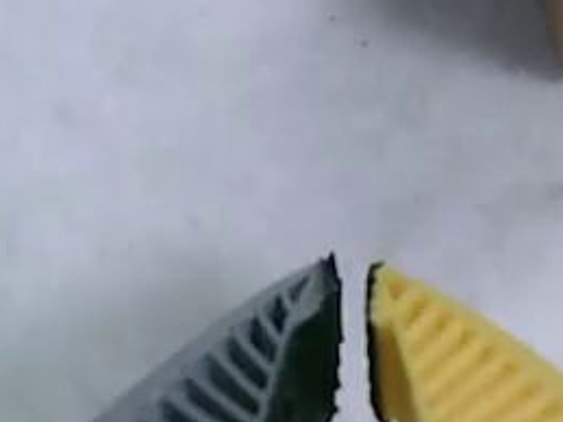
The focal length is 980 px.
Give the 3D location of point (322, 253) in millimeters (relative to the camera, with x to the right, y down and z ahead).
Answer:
(8, 8, 180)

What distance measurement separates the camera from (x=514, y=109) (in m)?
0.175

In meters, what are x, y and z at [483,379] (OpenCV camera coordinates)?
(0.022, 0.019, 0.110)

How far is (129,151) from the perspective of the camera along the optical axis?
0.632 ft

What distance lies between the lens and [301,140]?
0.603 feet

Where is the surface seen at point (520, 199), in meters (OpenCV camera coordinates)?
(0.043, -0.002, 0.174)

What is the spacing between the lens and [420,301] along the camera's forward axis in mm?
125

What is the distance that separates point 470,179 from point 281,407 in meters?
0.076

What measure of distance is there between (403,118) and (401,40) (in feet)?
0.053

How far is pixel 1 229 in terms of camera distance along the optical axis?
0.195 m

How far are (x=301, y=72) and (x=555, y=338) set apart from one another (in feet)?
0.223

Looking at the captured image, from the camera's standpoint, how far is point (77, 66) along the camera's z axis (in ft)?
0.658

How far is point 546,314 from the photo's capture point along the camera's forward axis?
0.540ft

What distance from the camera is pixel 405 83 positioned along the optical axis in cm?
18.1

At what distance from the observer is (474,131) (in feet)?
0.576

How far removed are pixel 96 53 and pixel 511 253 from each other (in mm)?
92

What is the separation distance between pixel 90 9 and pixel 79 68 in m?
0.013
